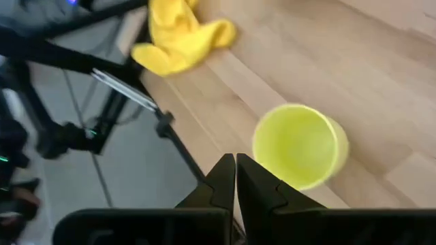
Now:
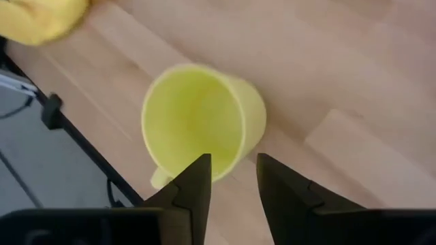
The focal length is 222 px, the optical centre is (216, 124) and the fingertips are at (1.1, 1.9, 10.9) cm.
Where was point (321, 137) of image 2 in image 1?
[402, 175]
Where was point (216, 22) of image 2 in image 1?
[312, 72]
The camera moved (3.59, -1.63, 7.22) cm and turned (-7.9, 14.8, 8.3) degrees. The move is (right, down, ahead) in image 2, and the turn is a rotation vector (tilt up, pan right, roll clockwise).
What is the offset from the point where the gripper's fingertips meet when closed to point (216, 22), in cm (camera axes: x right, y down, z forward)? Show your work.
In image 1: (312, 72)
Lens distortion: small
Corrected for the turn = (312, 72) rotated by (7.9, -14.8, -8.3) degrees = (242, 34)
Shift in x = 242 - 216 = 26 px
Pixels from centre = 242 - 216 = 26 px
Depth = (focal length × move right - pixels from centre × move ahead) / shift = (222 × 3.59 - 26 × 7.22) / 26 = (796.98 - 187.72) / 26 = 609.26 / 26 = 23.4 cm
Right of the camera = (x - centre x) × depth / focal length = (216 - 216) × 23.4 / 222 = 0.0 cm
Down from the camera = (y - centre y) × depth / focal length = (22 - 124) × 23.4 / 222 = -10.8 cm
Offset = (right, down, depth) - fingertips = (0.0, -10.8, 23.4) - (1.1, 1.9, 10.9) = (-1.1, -12.7, 12.5) cm
Would closing now pinch that exact spot? no
